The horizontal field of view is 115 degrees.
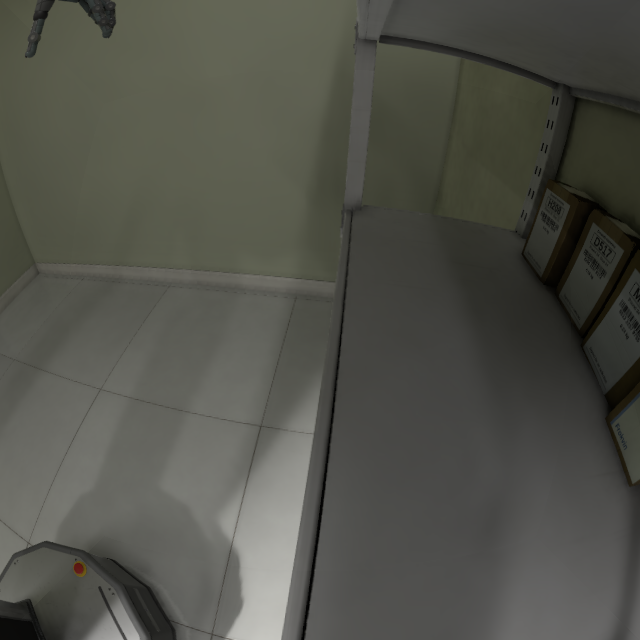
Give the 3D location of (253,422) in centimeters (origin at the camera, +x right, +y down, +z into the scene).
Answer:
(-26.0, 40.1, 119.0)

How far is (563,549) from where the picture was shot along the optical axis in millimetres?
154

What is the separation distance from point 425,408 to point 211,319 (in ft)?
4.951

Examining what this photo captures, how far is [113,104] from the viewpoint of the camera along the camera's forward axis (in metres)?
1.119

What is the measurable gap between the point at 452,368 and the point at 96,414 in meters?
1.440

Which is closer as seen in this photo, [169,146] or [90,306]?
[169,146]

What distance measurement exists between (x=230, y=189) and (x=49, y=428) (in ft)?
4.719

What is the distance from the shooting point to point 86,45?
87.0 cm

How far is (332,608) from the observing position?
144 mm

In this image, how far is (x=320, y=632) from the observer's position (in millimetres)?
131

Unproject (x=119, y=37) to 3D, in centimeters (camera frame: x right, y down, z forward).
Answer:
(-95.5, -134.6, 87.6)

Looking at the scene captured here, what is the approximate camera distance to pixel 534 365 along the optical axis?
0.302m

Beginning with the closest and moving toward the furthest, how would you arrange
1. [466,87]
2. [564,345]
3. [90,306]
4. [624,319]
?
[624,319], [564,345], [466,87], [90,306]

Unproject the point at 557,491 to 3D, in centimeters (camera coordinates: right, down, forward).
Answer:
(20.4, 14.7, 19.3)

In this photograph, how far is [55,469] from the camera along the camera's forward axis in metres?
0.900

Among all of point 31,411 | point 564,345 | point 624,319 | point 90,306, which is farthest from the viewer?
point 90,306

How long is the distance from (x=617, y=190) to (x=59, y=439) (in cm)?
186.7

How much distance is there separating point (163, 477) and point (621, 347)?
4.235ft

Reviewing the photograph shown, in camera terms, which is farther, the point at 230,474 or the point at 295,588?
the point at 230,474

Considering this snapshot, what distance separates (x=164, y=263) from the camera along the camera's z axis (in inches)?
69.82

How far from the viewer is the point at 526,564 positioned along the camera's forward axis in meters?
0.153

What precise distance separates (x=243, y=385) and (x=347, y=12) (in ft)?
5.307

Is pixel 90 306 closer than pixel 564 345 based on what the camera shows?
No
